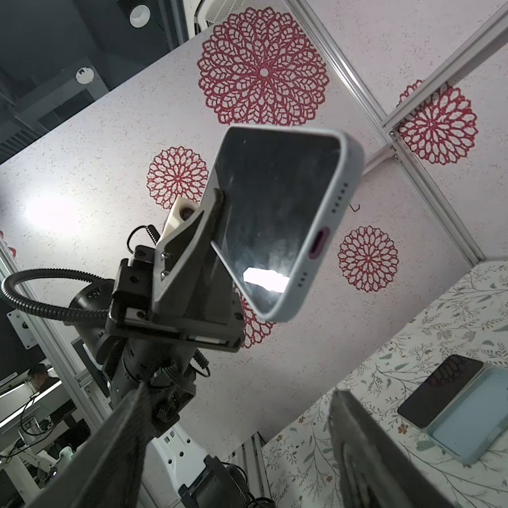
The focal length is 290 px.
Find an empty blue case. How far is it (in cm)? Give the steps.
Location: (483, 411)
Edges: (464, 390), (505, 429)
Apparent size = sqrt((505 - 464)^2 + (429 - 390)^2) = 57 px
Real size: about 7.7 cm
Distance = focal length * real size / apparent size = 290 * 7.7 / 57 = 39.2 cm
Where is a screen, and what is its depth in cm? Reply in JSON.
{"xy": [272, 219], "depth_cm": 12.2}
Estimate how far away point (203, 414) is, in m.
0.74
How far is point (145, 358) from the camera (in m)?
0.21
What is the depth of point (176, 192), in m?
0.78
